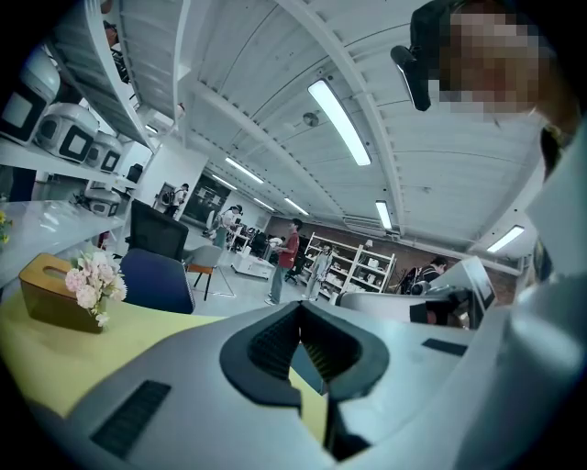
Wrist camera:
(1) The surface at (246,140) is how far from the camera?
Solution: 281.5 cm
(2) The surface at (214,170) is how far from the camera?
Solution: 429.1 cm
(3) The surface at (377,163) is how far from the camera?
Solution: 198.8 cm
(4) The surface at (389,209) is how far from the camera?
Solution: 307.6 cm
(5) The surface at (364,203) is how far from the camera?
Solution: 339.7 cm
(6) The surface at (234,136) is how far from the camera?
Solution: 274.5 cm
